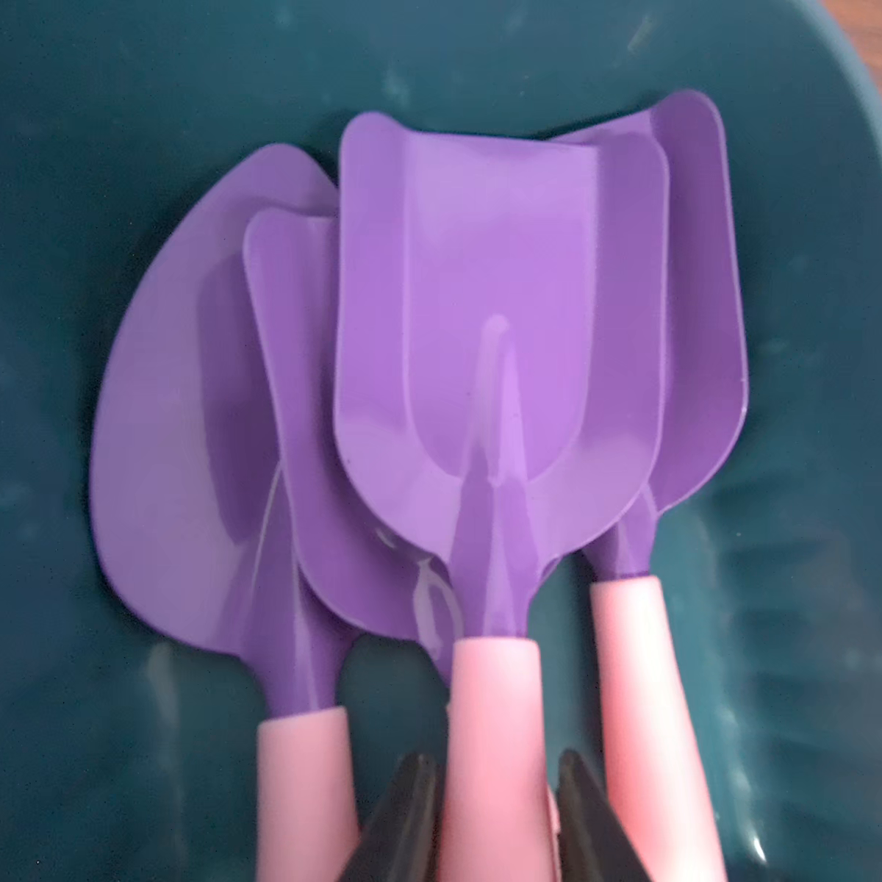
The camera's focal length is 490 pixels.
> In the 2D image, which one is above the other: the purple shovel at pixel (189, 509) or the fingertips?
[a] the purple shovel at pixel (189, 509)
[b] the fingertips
[a] the purple shovel at pixel (189, 509)
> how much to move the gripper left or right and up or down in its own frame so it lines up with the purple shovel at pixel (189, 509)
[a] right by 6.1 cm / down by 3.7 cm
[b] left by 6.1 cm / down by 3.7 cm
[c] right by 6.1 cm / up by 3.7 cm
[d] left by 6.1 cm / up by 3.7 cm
[d] left by 6.1 cm / up by 3.7 cm
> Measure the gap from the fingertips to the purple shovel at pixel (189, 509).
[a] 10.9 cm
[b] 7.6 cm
[b] 7.6 cm
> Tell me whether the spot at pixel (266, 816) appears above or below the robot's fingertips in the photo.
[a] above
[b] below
[b] below
